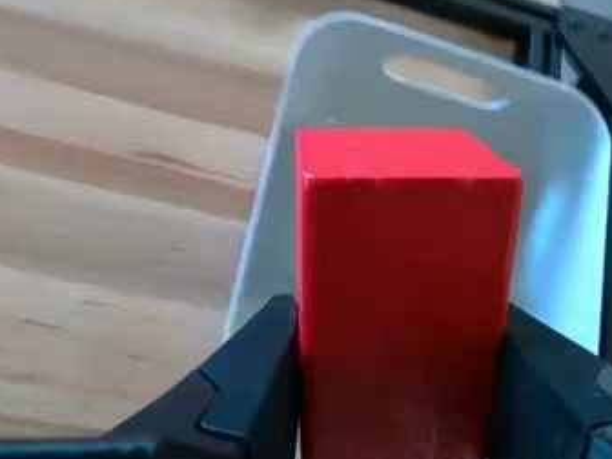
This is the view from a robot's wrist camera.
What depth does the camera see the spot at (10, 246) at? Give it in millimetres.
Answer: ~263 millimetres
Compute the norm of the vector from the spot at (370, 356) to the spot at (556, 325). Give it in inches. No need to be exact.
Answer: ~8 inches
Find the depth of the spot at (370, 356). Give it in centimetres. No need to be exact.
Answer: ~8 centimetres
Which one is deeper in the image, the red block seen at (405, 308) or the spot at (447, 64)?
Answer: the spot at (447, 64)
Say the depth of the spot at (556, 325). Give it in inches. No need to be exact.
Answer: ~10 inches
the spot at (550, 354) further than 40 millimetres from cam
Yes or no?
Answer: yes
